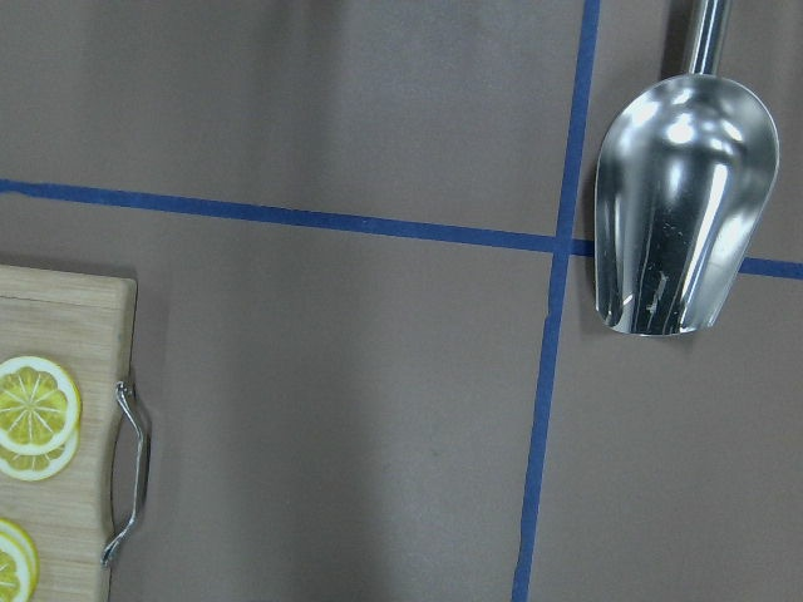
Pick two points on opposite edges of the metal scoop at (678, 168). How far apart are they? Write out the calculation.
Real size ≈ 9.2 cm
Edges: (605, 138), (765, 204)
Size in the image = sqrt((765 - 605)^2 + (204 - 138)^2) = 173 px
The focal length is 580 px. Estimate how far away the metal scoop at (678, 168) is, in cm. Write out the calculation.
Distance = focal length * real size / size in the image = 580 * 9.2 / 173 = 30.8 cm
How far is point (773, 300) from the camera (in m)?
0.348
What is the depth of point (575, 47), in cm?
34.7
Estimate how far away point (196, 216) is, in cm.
35.6
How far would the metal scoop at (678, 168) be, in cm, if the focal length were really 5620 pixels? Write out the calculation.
Distance = focal length * real size / size in the image = 5620 * 9.2 / 173 = 298.9 cm
